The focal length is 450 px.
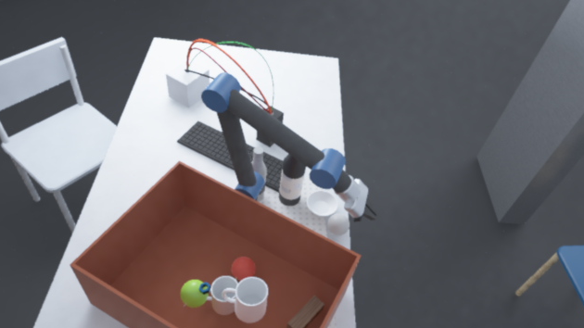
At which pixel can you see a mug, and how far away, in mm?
(249,296), 1259 mm

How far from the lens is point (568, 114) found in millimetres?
2135

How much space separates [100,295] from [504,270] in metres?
2.18

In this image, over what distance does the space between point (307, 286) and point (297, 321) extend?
131 mm

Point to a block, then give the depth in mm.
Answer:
[305,316], 1269 mm

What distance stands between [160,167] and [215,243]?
14.61 inches

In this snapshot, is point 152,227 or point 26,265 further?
point 26,265

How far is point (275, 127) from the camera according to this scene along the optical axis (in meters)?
1.10

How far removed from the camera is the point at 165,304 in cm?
129.9

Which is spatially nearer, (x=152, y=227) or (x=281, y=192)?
(x=152, y=227)

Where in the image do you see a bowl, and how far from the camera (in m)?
(322,203), 1.572 m

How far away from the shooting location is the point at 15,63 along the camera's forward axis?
6.616 feet

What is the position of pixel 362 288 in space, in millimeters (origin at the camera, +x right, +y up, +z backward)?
(375, -657, -2370)

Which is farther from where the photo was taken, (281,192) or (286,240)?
(281,192)

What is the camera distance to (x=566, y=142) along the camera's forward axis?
2.18m

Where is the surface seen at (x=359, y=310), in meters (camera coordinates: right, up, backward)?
(0.342, -0.746, -2.289)

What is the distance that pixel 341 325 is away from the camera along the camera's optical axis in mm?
1303

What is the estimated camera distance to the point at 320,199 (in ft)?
5.18

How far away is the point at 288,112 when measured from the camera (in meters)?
1.87

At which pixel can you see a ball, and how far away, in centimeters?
(338, 224), 144.8 centimeters

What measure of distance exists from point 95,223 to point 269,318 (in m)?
0.62
